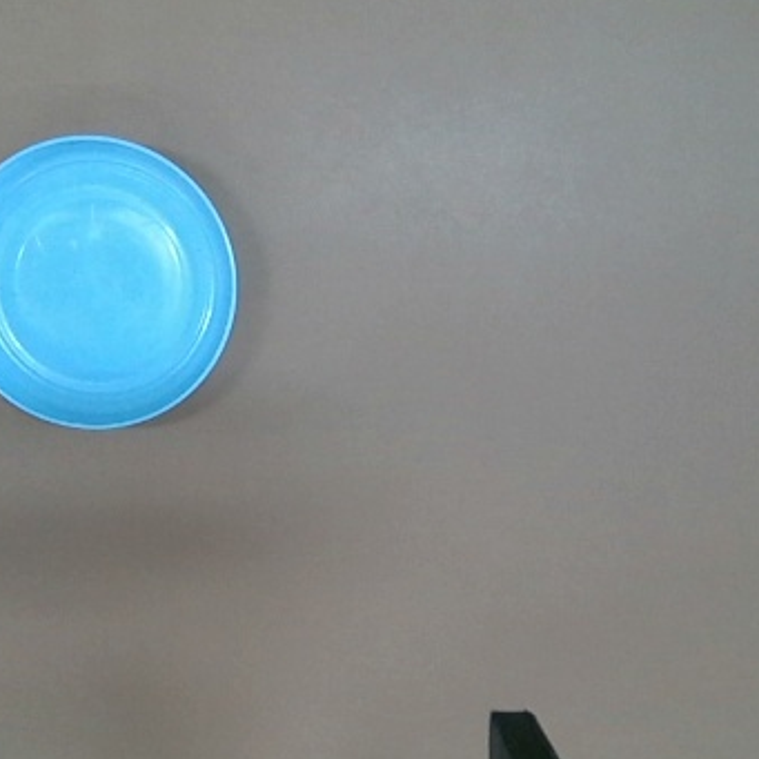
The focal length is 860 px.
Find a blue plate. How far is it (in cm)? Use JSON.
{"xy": [92, 277], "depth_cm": 60.5}
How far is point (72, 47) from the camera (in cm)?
58.3
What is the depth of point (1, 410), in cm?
62.7
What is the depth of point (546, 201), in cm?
59.5
